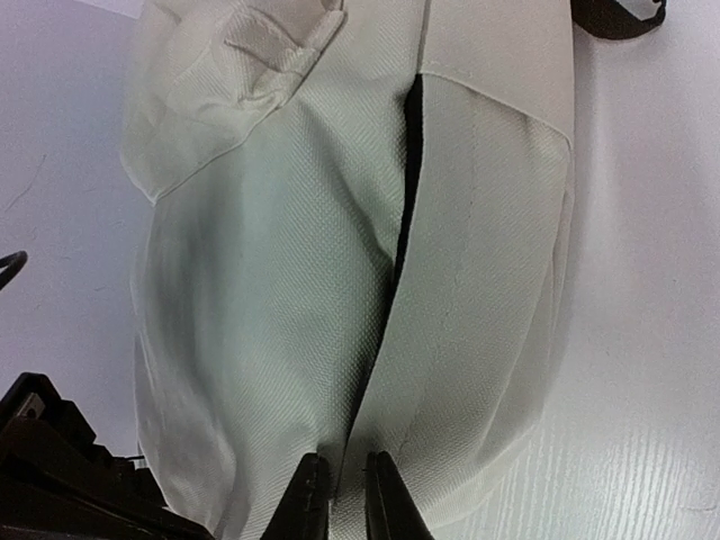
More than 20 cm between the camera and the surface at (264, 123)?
No
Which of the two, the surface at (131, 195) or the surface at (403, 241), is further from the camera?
surface at (131, 195)
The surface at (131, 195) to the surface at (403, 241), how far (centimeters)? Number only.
67.5
